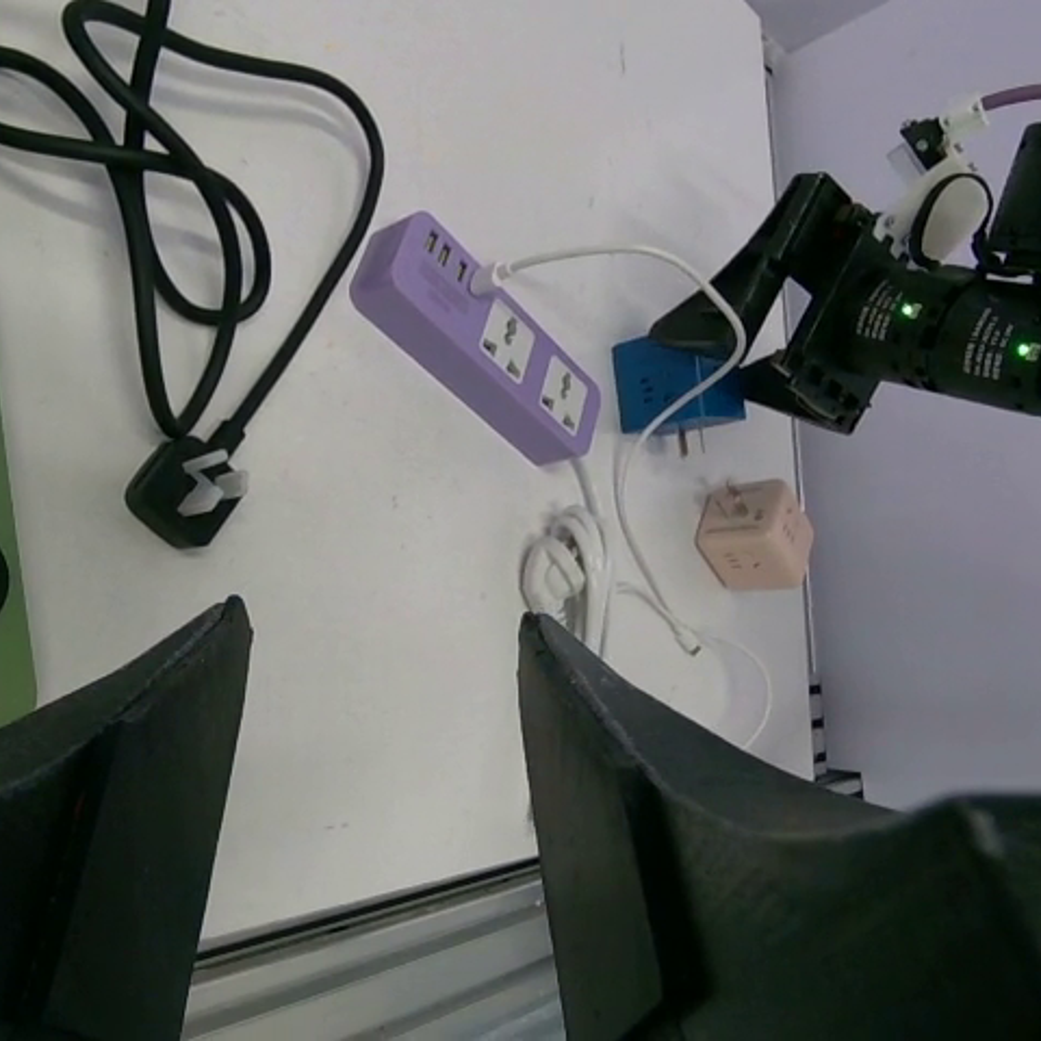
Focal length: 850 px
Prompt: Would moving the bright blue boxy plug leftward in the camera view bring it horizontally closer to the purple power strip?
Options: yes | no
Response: yes

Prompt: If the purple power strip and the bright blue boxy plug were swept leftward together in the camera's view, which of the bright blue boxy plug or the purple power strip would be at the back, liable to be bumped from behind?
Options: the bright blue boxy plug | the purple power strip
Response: the bright blue boxy plug

